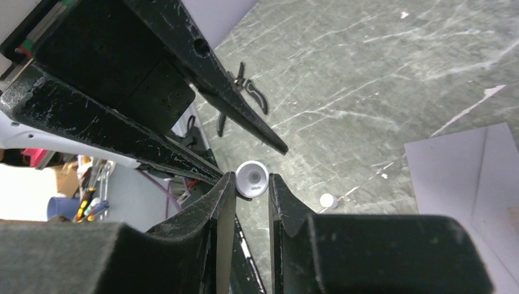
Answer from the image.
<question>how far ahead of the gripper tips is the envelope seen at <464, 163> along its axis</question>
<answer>The along-axis distance from the fingertips to the envelope seen at <464, 163> works out to 0.108 m.</answer>
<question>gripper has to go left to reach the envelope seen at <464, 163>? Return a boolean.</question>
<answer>false</answer>
